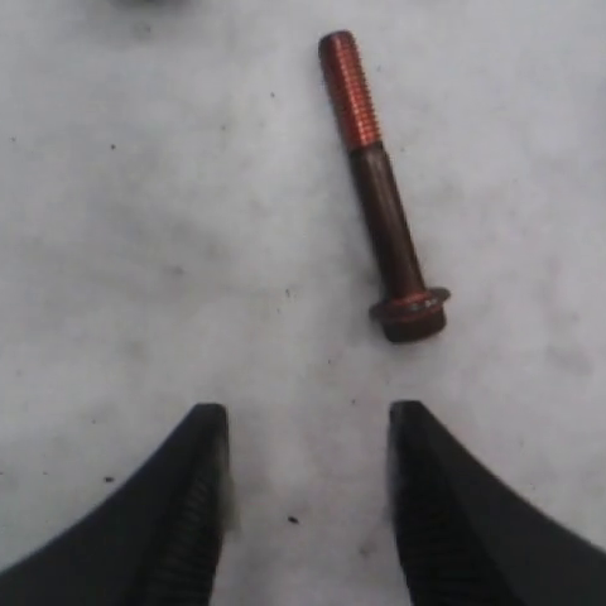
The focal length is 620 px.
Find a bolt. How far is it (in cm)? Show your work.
Position in the image: (410, 314)
Opposite edges: (322, 68), (423, 339)
Size in the image = √((423 - 322)² + (339 - 68)²) = 289 px
Physical size ≈ 7.0 cm
Distance = focal length × physical size / size in the image = 620 × 7.0 / 289 = 15.0 cm
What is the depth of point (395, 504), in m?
0.11
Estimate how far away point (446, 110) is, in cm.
15.7
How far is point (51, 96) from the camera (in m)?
0.14
